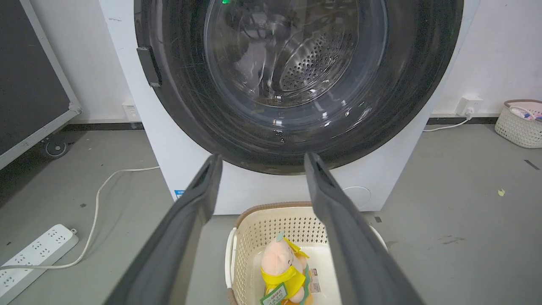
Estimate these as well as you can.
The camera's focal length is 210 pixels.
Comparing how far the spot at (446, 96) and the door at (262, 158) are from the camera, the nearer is the door at (262, 158).
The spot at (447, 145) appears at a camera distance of 92.2 cm.
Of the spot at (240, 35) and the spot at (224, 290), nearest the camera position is the spot at (240, 35).
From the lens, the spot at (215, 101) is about 39.4 cm away.
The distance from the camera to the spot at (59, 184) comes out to 78.3 cm.
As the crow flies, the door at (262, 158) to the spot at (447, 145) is 97.7 cm.
